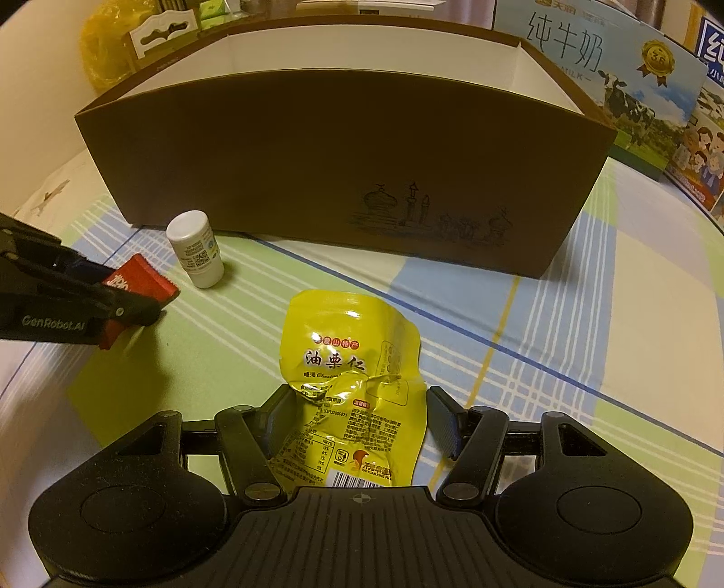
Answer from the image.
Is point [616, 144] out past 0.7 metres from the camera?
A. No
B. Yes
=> A.
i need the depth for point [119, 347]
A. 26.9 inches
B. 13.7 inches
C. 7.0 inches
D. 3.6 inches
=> C.
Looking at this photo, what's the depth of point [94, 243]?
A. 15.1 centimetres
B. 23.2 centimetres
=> B.
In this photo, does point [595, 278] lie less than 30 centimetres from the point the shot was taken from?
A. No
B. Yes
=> B.
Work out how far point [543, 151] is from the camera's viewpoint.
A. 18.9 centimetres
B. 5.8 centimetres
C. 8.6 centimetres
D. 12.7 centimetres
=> D.
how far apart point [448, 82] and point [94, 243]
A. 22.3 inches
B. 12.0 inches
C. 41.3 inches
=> B.
